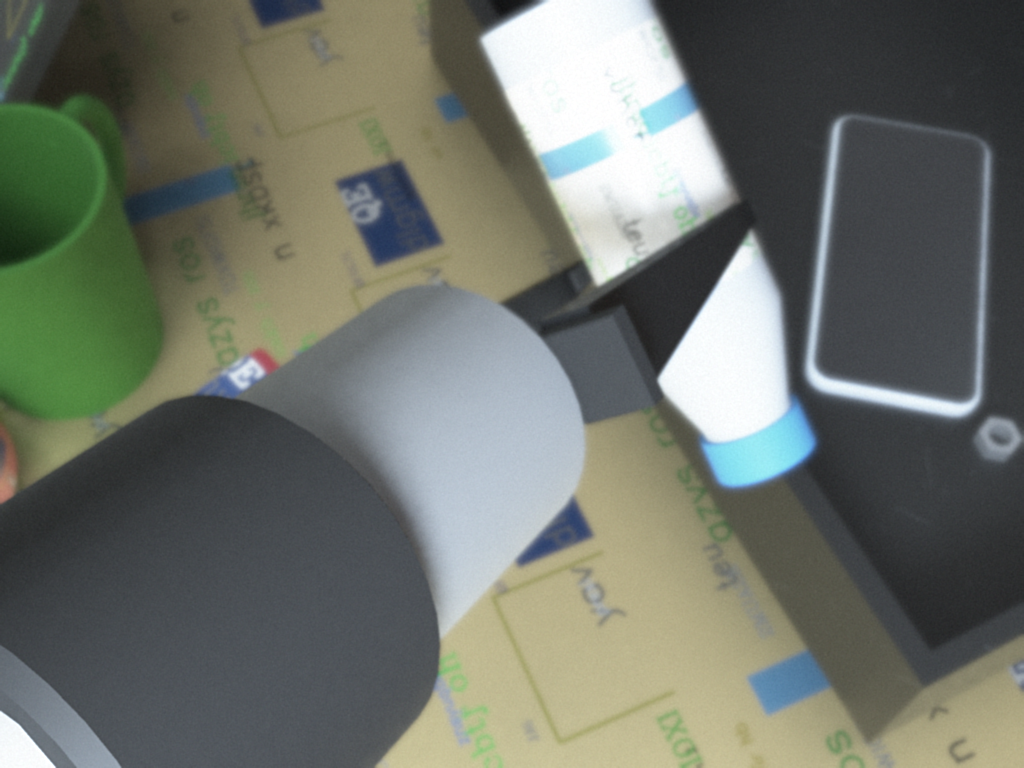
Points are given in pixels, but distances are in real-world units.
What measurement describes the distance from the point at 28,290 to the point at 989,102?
478 mm

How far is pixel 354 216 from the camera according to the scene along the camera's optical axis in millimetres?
646

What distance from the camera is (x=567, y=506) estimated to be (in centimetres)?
57.4

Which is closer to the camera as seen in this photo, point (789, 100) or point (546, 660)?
point (546, 660)

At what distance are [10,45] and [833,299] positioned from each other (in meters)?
0.386

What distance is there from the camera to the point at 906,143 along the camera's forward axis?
2.175ft

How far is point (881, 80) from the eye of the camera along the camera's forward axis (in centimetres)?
69.4

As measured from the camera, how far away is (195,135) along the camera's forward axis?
0.667 metres

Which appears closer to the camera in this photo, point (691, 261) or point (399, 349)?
point (399, 349)

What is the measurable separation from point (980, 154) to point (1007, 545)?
20.6cm

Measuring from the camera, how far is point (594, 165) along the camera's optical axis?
346 mm

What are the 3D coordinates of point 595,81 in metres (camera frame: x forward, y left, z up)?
(0.339, -0.021, 0.077)

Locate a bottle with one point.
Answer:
(643, 196)

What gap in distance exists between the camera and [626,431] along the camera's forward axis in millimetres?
592

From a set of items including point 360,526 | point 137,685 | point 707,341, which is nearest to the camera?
point 137,685

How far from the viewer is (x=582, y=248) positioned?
1.199 feet

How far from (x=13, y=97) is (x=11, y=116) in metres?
0.050

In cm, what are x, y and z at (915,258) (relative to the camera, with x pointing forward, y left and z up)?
(62.9, -18.9, 5.9)

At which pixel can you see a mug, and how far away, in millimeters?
(79, 288), 518 millimeters
